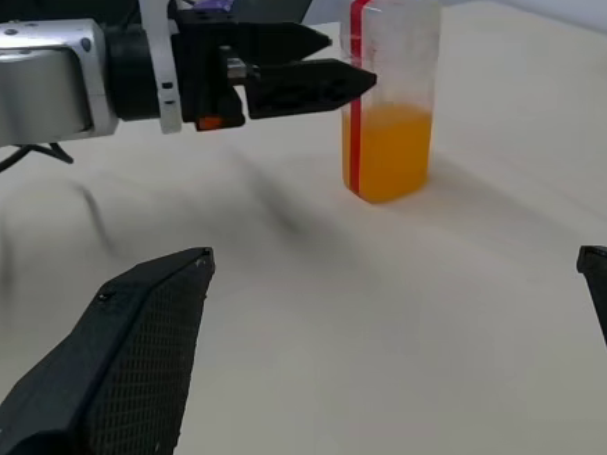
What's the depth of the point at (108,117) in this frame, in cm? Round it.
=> 30
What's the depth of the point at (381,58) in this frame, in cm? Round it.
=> 33
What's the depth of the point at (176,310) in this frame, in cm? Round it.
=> 8
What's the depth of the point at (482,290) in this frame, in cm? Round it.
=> 30
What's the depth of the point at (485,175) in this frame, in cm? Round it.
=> 41
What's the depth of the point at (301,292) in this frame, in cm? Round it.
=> 31
